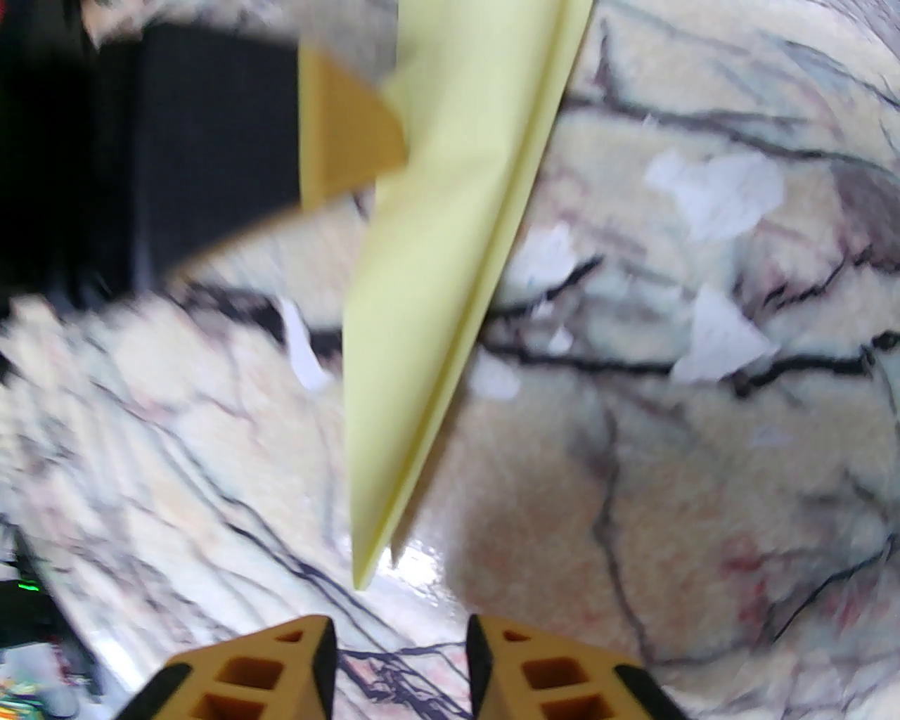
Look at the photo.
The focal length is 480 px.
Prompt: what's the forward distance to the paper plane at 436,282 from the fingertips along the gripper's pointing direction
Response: Looks like 4.2 cm.

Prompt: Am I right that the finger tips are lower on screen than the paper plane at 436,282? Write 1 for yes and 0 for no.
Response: 1.

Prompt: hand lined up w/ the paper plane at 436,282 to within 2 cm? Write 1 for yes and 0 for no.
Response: 0

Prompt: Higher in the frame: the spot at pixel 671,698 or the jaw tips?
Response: In the frame, the jaw tips appear higher than the spot at pixel 671,698.

